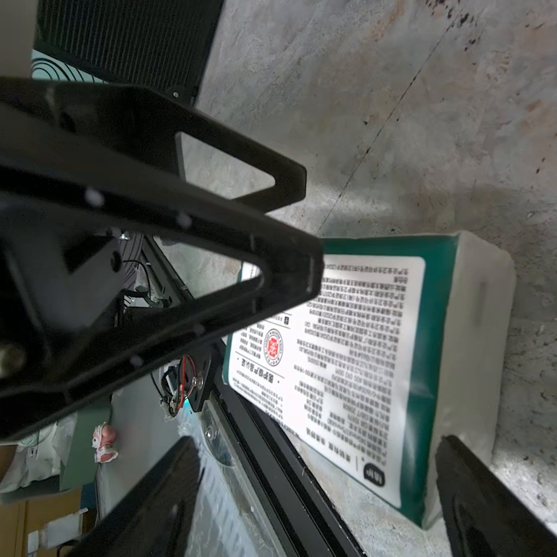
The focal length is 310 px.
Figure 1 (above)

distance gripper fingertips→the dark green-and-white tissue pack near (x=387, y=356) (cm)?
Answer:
Looks like 4.2 centimetres.
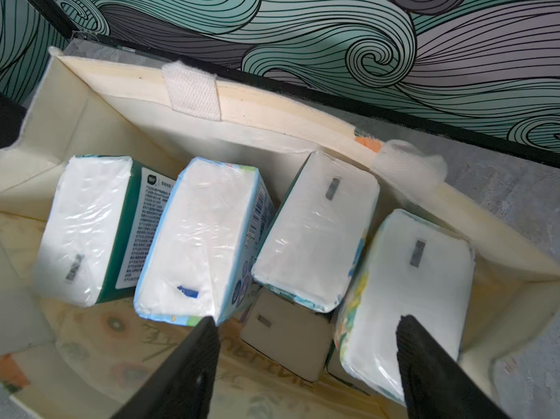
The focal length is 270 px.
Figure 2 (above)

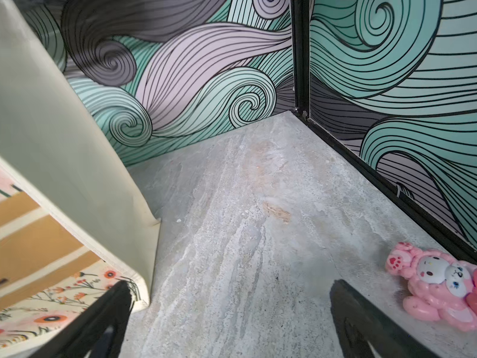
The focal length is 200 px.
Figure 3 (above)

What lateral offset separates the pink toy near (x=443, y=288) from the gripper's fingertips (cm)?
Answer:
Best guess: 18.6 centimetres to the right.
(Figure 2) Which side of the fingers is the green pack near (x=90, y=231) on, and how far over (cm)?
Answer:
14.0 centimetres to the left, approximately.
